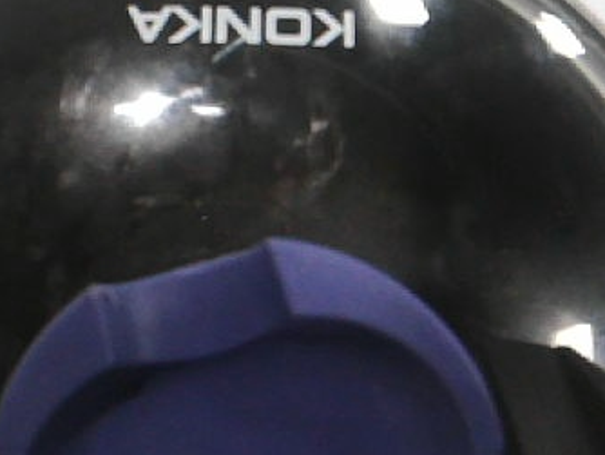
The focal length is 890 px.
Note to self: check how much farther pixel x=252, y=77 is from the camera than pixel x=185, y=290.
6.5 centimeters

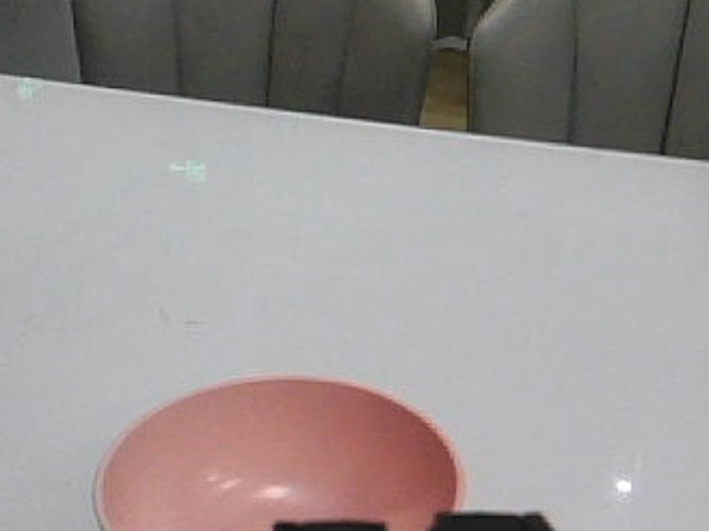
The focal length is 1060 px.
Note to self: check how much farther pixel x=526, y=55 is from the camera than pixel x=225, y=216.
50.5 centimeters

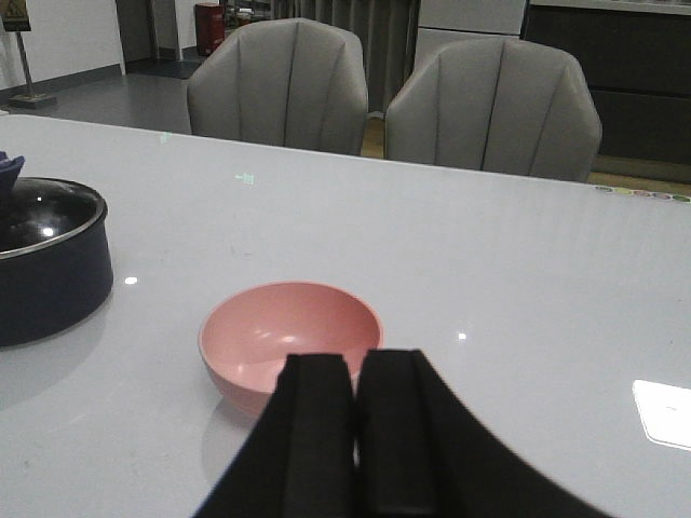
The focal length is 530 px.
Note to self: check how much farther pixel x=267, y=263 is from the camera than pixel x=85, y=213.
10.1 centimeters

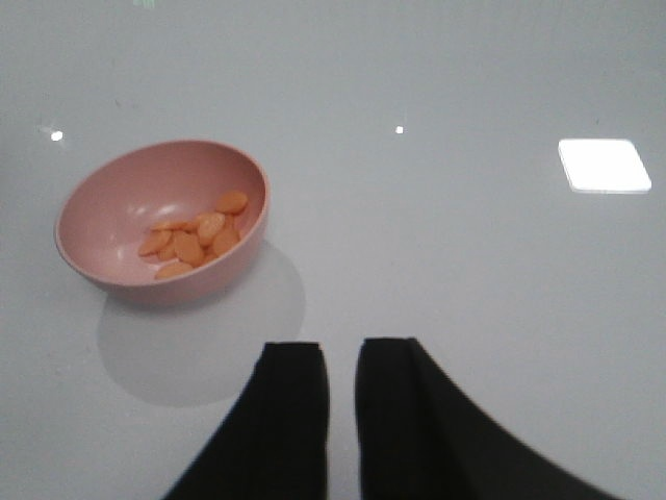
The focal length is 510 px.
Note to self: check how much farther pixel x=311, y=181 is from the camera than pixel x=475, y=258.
6.2 centimeters

